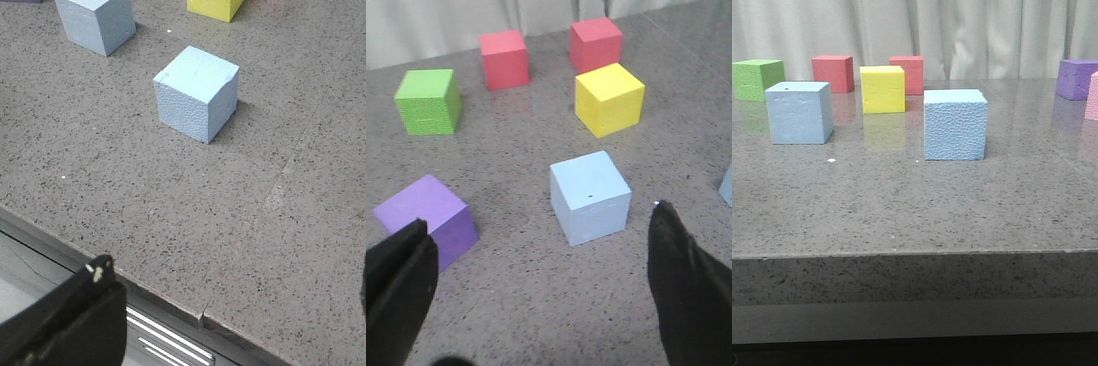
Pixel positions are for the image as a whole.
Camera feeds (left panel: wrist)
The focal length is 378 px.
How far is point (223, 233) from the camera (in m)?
0.335
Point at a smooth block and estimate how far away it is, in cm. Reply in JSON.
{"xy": [97, 23], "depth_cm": 42.1}
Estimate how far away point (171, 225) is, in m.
0.336
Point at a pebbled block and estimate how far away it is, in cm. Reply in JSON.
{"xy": [196, 93], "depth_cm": 34.7}
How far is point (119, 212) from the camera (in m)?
0.340
